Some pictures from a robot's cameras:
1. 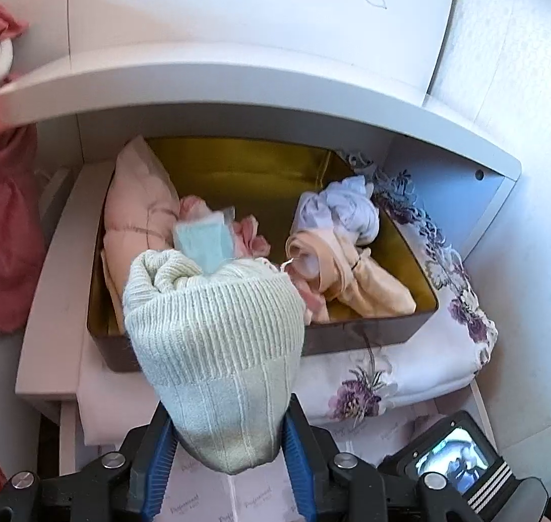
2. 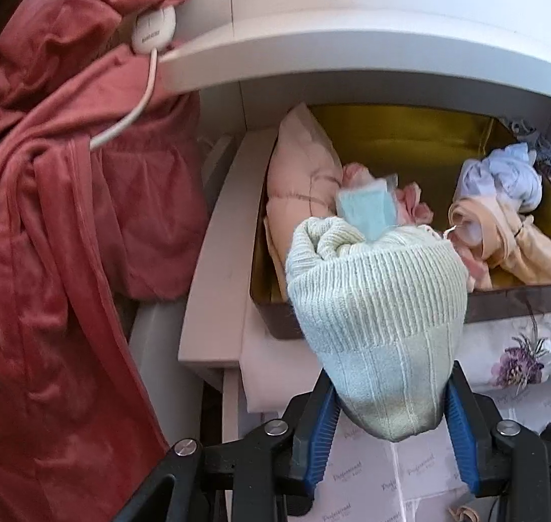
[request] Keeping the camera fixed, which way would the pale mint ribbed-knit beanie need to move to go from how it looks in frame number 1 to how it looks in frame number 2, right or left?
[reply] Right.
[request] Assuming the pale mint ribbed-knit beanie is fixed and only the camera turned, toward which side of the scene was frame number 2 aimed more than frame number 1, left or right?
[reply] Left.
